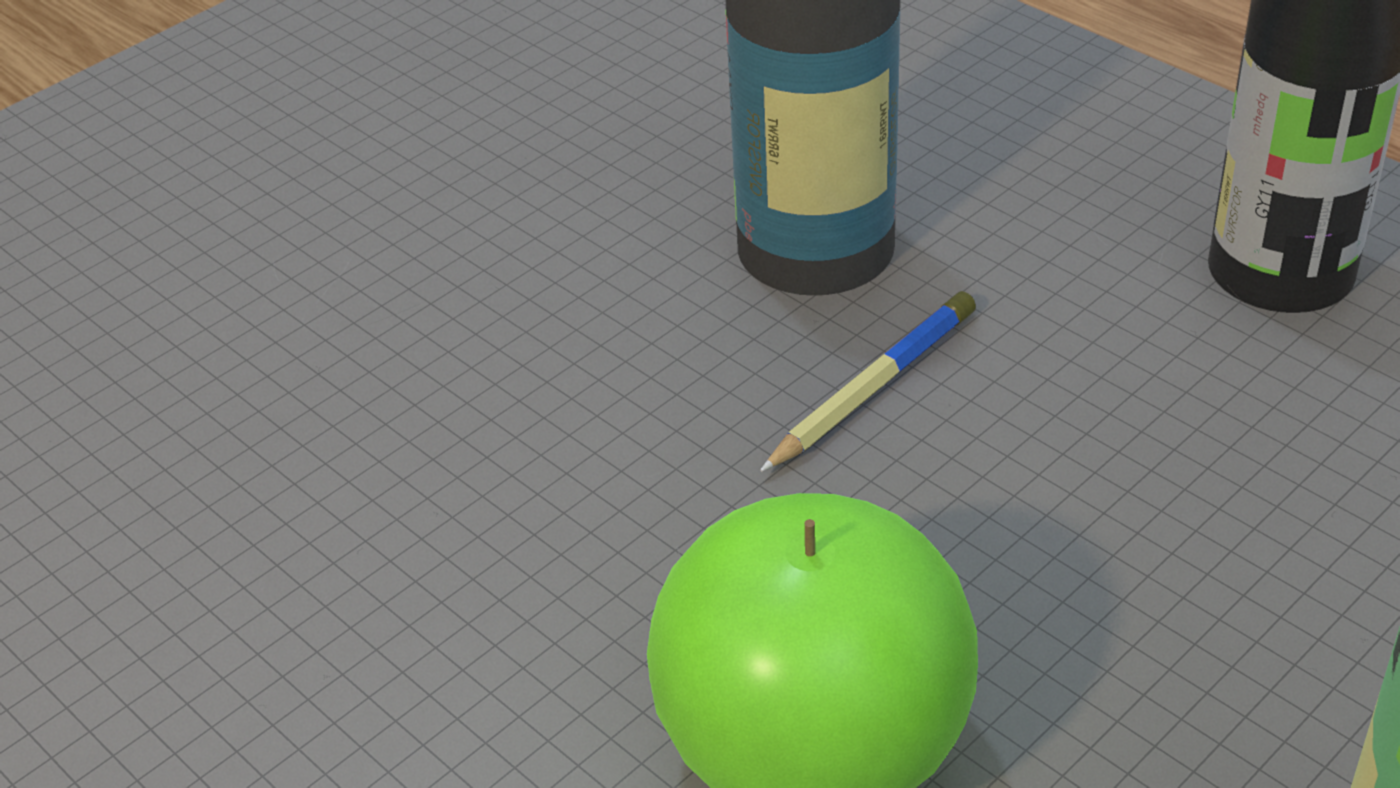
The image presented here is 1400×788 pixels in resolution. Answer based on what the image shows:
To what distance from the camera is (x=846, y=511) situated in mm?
461

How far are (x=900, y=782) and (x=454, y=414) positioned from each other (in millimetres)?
214

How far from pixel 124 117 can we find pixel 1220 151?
1.357ft

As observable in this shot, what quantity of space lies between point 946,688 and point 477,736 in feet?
0.441

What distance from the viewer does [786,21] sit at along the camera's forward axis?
565 mm

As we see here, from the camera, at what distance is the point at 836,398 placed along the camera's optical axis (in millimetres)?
586

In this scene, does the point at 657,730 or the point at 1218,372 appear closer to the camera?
the point at 657,730

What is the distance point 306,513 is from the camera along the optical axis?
0.572m

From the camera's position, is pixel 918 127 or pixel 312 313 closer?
pixel 312 313

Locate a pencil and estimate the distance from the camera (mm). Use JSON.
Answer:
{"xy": [872, 378], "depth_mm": 592}

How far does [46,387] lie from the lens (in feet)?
2.037

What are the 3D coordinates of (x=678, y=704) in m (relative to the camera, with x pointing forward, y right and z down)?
(0.451, -0.005, 0.074)

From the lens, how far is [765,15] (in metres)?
0.567

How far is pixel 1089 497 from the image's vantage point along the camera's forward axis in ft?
1.838

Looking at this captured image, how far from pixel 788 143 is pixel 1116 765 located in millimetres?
218

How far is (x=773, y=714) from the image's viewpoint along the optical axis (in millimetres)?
435

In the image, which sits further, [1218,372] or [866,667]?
[1218,372]

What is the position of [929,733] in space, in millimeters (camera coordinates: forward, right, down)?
(446, 54, 80)
